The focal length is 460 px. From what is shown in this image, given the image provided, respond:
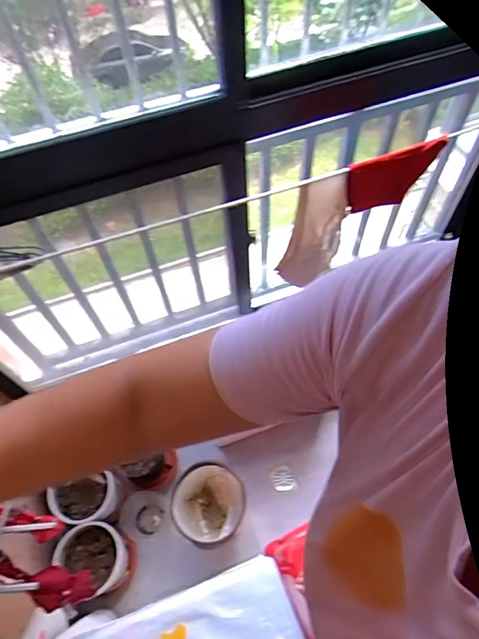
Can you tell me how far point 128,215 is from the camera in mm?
1370

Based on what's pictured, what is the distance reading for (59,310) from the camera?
1.69 m

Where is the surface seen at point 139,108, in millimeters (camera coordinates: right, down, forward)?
(-222, -466, 1023)

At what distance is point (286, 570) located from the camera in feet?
4.61

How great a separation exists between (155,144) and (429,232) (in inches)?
61.44

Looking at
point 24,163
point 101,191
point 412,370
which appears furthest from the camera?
point 101,191

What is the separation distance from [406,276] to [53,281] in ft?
4.95

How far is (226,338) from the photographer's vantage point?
30.9 cm

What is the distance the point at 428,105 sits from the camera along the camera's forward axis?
153.3 cm

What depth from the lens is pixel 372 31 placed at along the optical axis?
1268 mm

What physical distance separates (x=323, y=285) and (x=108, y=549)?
158.0 cm

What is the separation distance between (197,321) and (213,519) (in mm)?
803

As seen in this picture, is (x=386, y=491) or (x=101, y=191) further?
(x=101, y=191)

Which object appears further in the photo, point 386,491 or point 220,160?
point 220,160

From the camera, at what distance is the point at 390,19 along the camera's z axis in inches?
49.84

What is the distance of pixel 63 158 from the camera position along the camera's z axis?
1022 mm

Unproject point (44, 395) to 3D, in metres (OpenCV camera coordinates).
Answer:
(-0.144, 0.056, 0.340)

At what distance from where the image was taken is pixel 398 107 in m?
1.46

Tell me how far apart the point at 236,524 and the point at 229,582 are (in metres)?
0.64

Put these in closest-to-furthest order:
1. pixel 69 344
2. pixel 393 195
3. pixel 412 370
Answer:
1. pixel 412 370
2. pixel 393 195
3. pixel 69 344

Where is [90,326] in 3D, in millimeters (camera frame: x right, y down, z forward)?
(-591, 27, 1831)

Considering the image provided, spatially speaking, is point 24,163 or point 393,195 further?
point 393,195

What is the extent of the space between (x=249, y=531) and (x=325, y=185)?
1.37 meters
